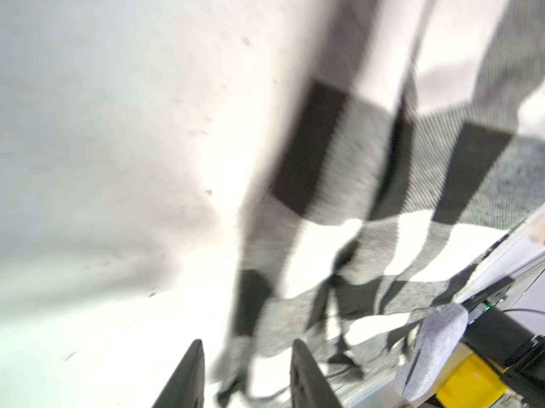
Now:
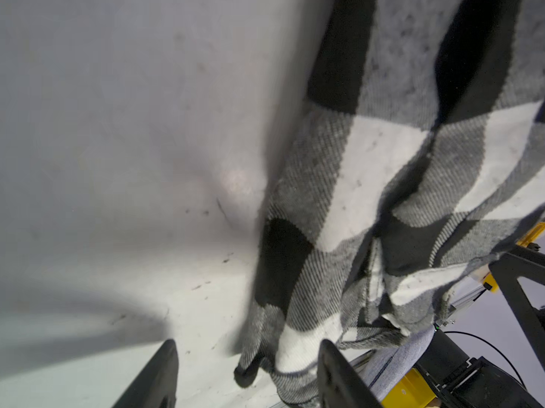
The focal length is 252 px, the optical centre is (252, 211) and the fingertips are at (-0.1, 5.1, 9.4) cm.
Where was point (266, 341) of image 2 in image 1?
[244, 367]
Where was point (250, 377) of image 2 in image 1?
[228, 400]
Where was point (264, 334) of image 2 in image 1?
[242, 361]
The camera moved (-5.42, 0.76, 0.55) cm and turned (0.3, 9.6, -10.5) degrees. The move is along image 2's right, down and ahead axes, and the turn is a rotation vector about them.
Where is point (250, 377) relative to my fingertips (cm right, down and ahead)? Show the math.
Match in image 1: (228, 400)
Lens distortion: small
With the camera's turn undone = (228, 400) rotated by (-0.3, -9.6, 10.5) degrees = (148, 398)
Parallax in x = 148 - 250 = -102 px
Pixels from centre = 148 - 252 = -104 px
Depth = (focal length * move right - pixels from centre * move ahead) / parallax = (252 * (-5.42) - (-104) * 0.55) / (-102) = (-1365.84 - (-57.2)) / (-102) = -1308.64 / (-102) = 12.8 cm
Right of the camera ~ -0.1 cm
Down from the camera ~ 7.9 cm
From the fingertips = (right, down, depth) - fingertips = (-0.1, 7.9, 12.8) - (-0.1, 5.1, 9.4) = (0.0, 2.8, 3.4) cm
If I closed now, would that point be between the fingertips? no
